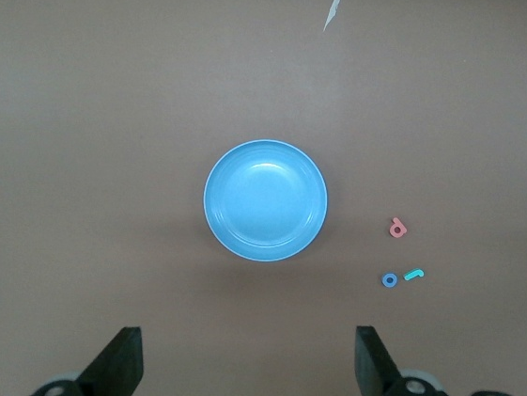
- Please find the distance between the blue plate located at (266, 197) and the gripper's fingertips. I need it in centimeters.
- 44.5 cm
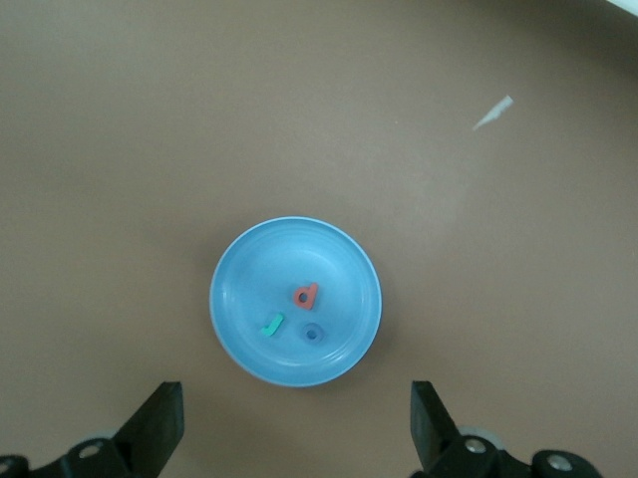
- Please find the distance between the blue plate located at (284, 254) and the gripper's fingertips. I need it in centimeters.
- 30.2 cm
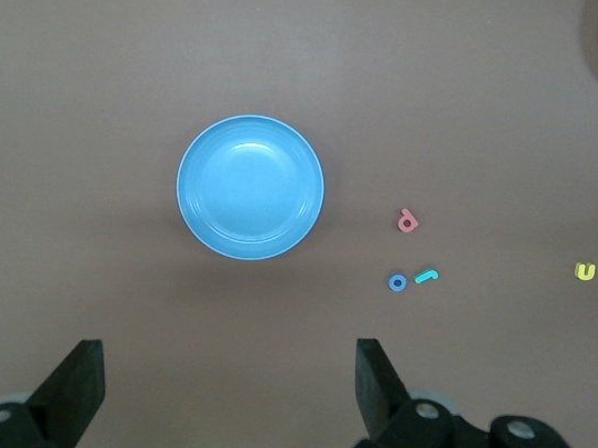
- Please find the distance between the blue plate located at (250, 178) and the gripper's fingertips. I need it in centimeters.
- 44.2 cm
